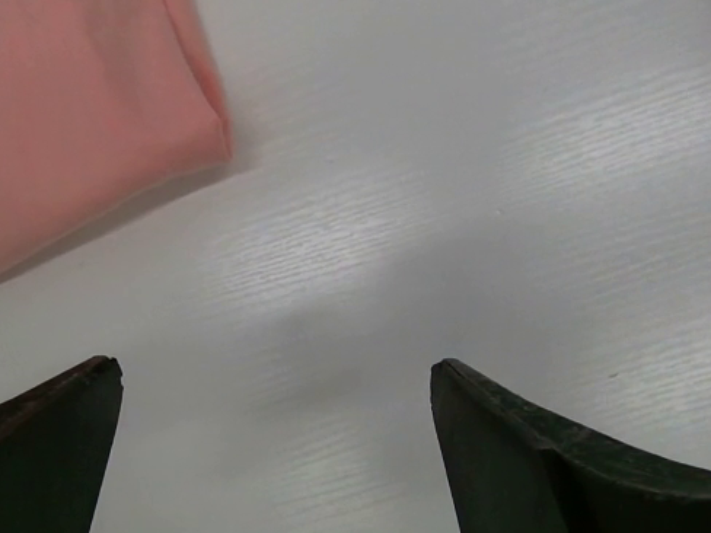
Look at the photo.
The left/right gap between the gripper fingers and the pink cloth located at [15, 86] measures 10 cm to the left.
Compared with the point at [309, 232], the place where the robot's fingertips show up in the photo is lower.
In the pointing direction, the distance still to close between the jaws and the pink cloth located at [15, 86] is 12 cm.
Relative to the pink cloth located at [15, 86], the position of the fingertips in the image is lower.
